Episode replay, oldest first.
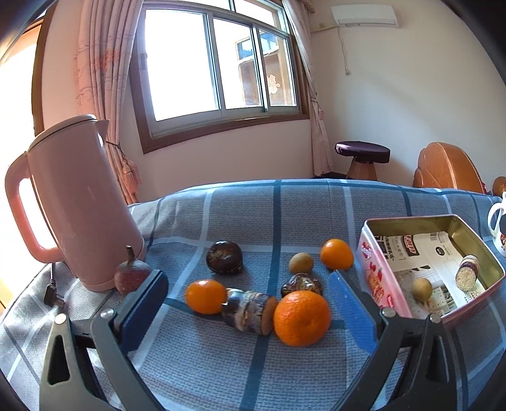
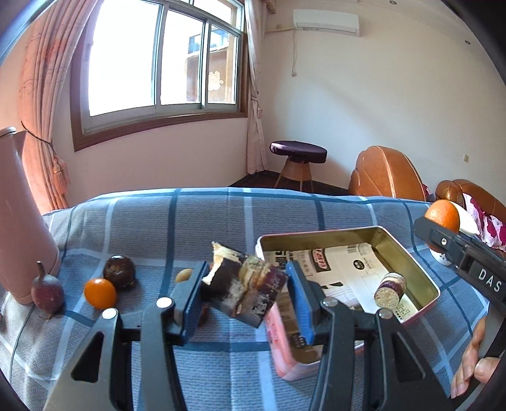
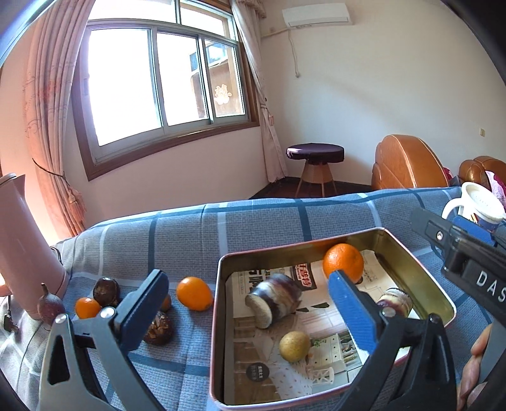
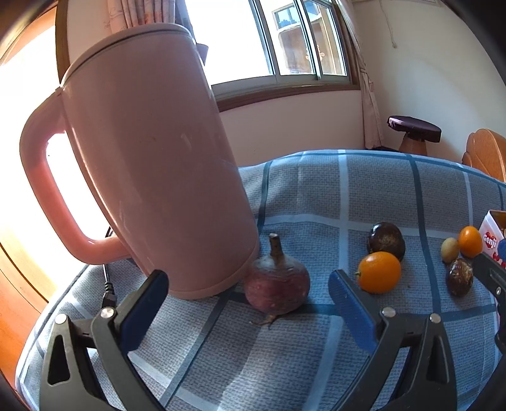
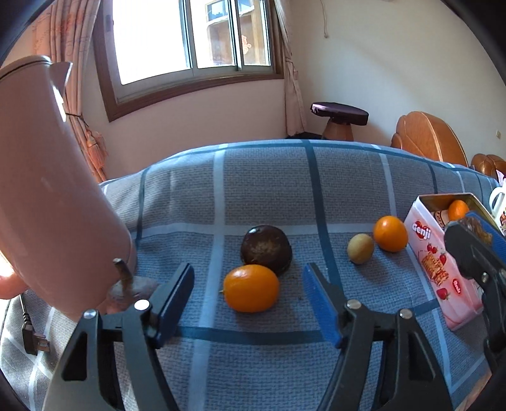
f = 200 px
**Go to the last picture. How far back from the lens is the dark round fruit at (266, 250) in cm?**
15.2 cm

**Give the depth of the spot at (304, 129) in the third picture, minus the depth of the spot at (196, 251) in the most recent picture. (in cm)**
198.1 cm

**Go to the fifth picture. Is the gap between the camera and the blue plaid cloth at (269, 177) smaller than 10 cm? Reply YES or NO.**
NO

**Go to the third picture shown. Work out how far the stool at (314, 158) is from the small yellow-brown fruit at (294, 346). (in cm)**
183.6 cm

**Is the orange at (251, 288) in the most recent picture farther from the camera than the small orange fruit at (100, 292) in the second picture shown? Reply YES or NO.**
NO

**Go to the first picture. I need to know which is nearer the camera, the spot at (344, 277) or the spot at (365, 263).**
the spot at (344, 277)

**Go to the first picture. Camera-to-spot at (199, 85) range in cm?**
106.5 cm

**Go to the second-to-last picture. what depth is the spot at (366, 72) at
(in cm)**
136.5 cm

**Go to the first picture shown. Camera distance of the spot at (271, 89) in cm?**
159.2 cm

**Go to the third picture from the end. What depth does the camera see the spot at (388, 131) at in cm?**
162.4 cm

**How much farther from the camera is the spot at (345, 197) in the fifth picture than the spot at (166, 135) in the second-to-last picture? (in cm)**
8.6 cm

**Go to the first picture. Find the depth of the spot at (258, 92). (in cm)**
147.3 cm

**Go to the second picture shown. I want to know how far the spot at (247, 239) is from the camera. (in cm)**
25.4 cm

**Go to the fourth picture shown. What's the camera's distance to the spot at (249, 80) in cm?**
92.9 cm

